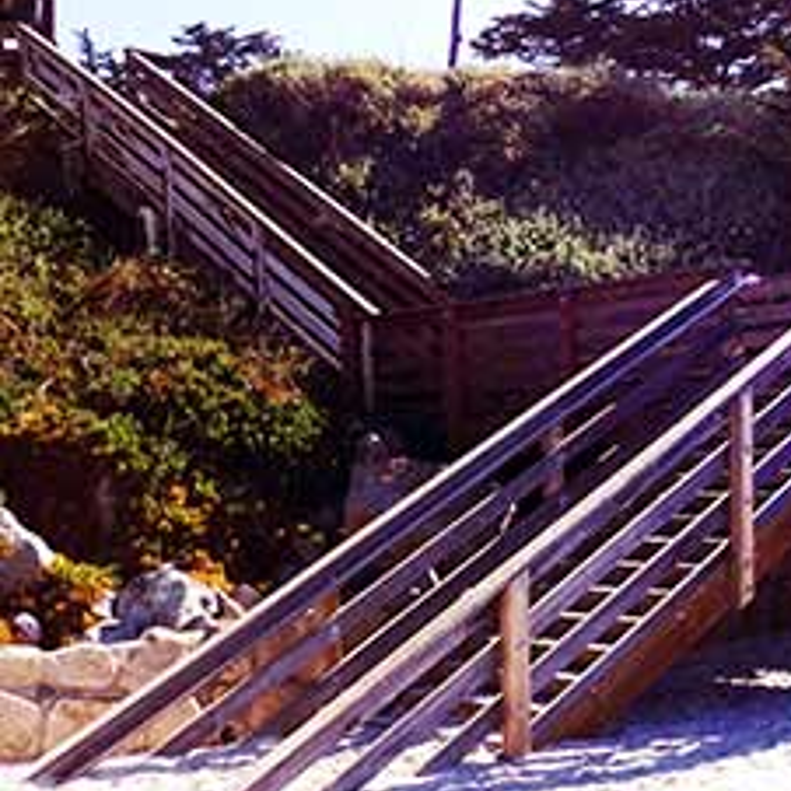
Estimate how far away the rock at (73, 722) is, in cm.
728.9
